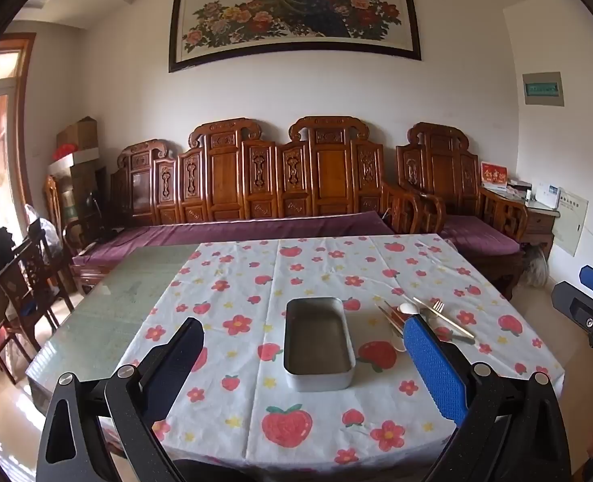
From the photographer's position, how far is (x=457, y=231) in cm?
118.8

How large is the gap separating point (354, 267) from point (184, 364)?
70.7 cm

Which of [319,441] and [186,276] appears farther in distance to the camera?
[186,276]

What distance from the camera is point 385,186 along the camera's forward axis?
143.6 cm

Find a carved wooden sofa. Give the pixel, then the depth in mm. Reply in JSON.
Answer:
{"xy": [264, 184], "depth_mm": 1564}

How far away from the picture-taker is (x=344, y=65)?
133.5 centimetres

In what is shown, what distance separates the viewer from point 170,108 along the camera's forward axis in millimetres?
1460

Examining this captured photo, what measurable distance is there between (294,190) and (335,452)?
4.756ft

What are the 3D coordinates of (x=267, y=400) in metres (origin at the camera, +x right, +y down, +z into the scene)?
(-0.052, 0.270, 0.358)

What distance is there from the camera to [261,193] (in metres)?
1.574

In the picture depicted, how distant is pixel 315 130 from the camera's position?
4.872 ft

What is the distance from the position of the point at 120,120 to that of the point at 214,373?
2076 mm

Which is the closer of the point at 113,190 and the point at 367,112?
the point at 367,112

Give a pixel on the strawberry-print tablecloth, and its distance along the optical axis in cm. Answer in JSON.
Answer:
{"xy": [264, 280], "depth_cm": 71.3}

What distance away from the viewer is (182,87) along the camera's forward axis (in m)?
1.400

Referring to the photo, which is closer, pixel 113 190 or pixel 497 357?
pixel 497 357

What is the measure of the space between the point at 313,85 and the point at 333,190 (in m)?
0.736

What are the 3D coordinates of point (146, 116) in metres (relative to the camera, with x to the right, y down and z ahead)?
(-1.158, -0.962, 1.472)

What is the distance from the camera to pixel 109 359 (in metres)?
0.407

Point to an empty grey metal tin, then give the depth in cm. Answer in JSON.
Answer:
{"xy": [318, 343], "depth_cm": 47.8}
